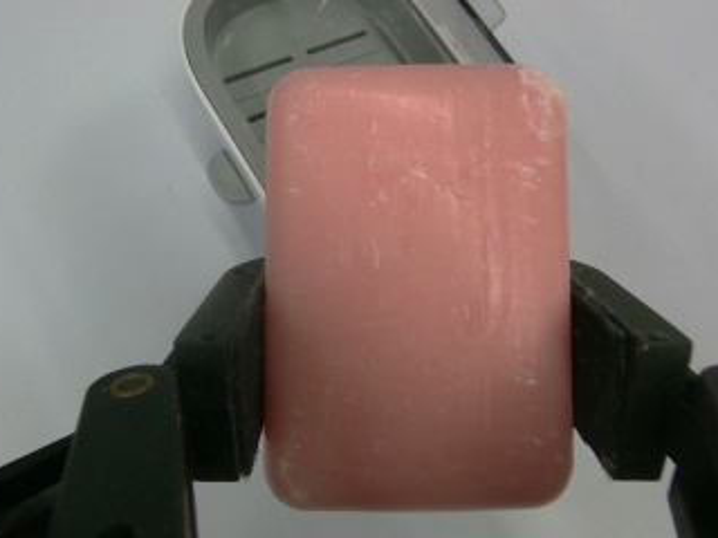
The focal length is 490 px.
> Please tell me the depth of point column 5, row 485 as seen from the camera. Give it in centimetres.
5.8 cm.
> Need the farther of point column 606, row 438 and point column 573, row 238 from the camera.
Point column 573, row 238.
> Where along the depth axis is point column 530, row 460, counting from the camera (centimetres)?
7.1 cm.
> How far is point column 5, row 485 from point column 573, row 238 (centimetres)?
18.6 cm.
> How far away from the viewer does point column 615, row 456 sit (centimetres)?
6.7 cm.
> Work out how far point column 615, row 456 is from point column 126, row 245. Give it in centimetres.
18.7 cm.
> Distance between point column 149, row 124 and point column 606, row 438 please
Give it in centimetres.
20.5 cm.
